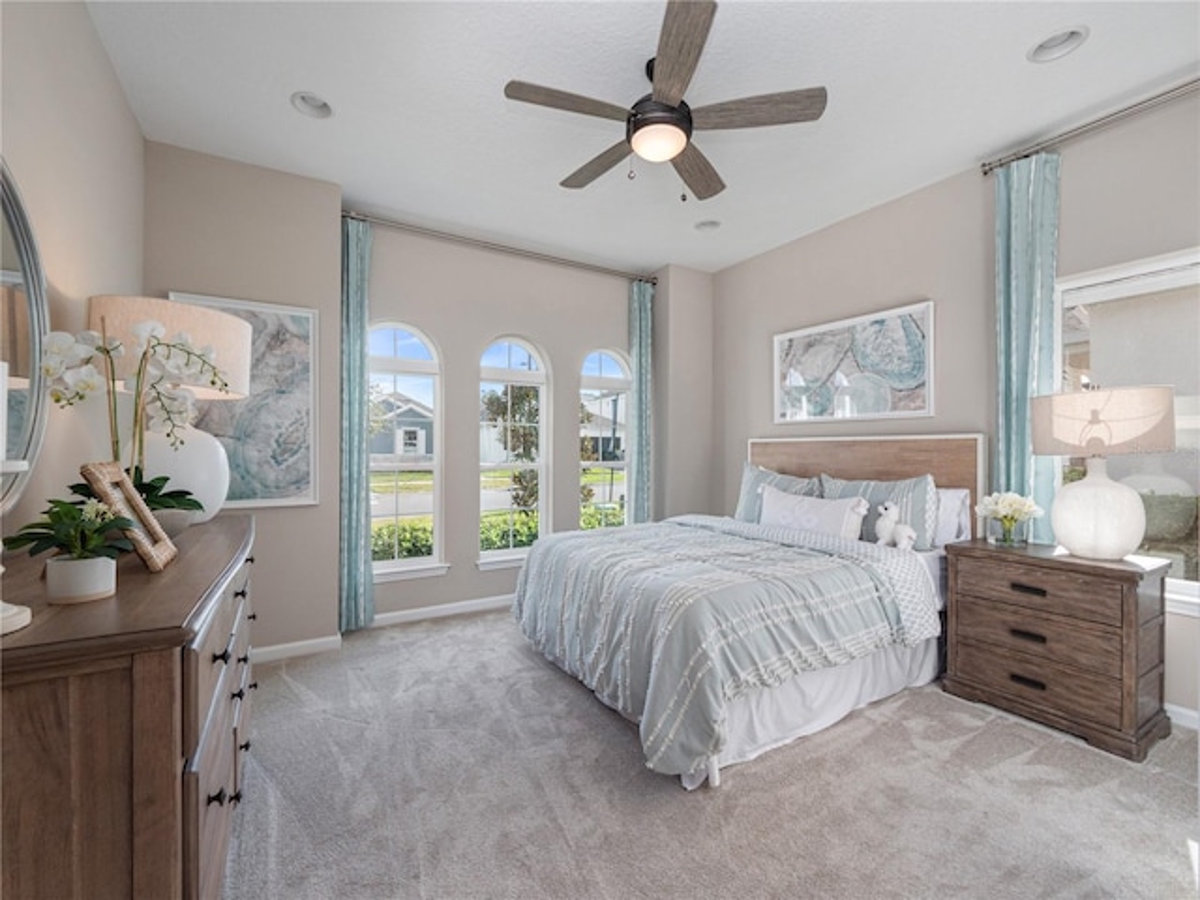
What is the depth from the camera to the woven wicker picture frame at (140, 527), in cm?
126.8
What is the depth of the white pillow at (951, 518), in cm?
320.5
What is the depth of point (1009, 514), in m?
2.80
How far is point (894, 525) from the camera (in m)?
3.06
